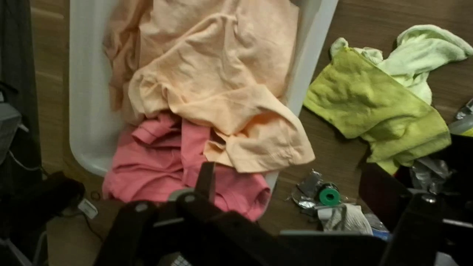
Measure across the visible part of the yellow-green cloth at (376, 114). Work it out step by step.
Physical size: about 27.7 cm
Edges: (323, 70), (425, 155)
Size in the image = sqrt((425 - 323)^2 + (155 - 70)^2) = 133 px
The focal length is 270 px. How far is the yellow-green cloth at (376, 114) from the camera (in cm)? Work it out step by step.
Depth = focal length * physical size / size in the image = 270 * 27.7 / 133 = 56.2 cm
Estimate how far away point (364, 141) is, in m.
0.626
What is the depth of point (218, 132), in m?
0.358
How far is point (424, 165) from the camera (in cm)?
58.7
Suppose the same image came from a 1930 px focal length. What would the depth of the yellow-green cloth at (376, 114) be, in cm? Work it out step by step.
Depth = focal length * physical size / size in the image = 1930 * 27.7 / 133 = 402.0 cm
